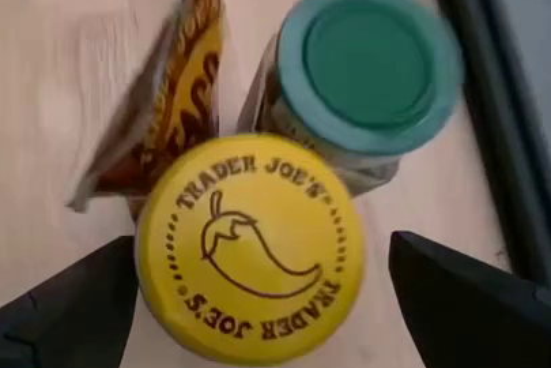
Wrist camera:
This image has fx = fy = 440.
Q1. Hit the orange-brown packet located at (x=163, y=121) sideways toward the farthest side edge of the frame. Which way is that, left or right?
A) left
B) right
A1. B)

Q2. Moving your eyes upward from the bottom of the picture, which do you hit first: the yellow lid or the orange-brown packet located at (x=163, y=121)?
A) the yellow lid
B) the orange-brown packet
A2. A)

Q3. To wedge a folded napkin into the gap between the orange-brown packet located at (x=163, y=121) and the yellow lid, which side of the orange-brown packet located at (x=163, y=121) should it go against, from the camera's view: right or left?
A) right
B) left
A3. A)

